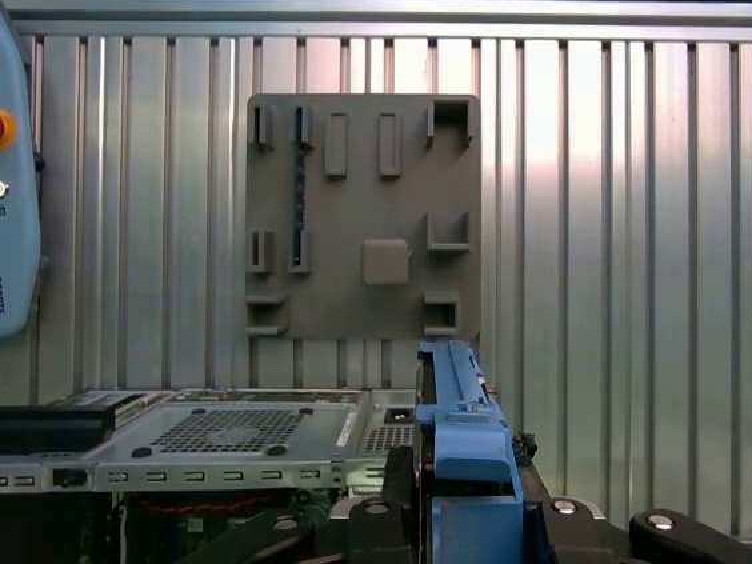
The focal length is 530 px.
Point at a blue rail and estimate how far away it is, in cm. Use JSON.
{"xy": [460, 424], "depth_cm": 13.0}
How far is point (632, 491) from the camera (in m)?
0.47
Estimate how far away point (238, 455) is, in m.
0.31
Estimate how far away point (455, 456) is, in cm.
12.0
